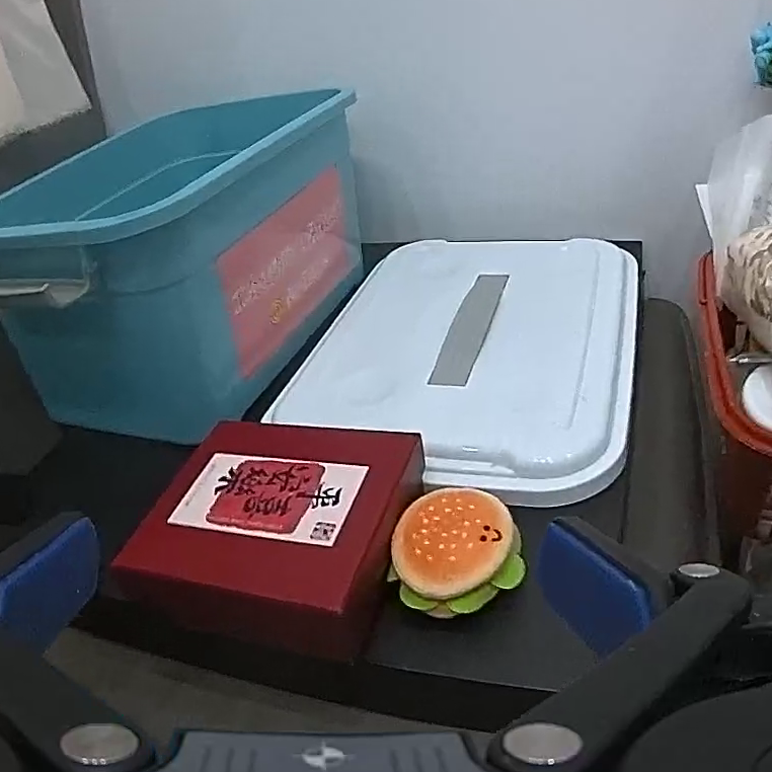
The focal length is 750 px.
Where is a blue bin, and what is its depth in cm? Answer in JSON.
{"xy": [157, 276], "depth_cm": 37.9}
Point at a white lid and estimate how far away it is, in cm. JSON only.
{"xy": [494, 353], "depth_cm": 43.5}
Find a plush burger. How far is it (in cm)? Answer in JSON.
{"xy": [455, 545], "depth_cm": 29.6}
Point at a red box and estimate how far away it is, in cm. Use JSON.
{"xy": [269, 536], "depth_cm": 30.6}
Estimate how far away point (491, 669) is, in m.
0.272
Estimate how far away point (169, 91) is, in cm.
66.6
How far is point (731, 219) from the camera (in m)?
0.416
